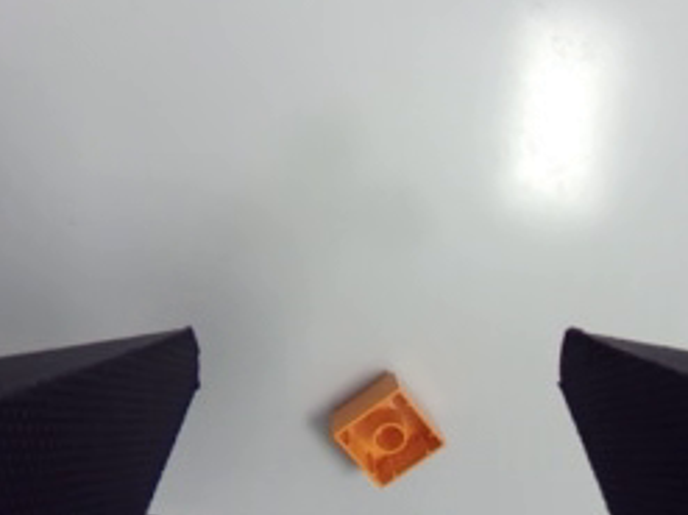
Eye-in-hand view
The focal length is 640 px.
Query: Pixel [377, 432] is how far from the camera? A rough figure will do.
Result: approx. 24 centimetres
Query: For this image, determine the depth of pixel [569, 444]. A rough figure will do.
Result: approx. 27 centimetres
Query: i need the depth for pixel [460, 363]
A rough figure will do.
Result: approx. 26 centimetres
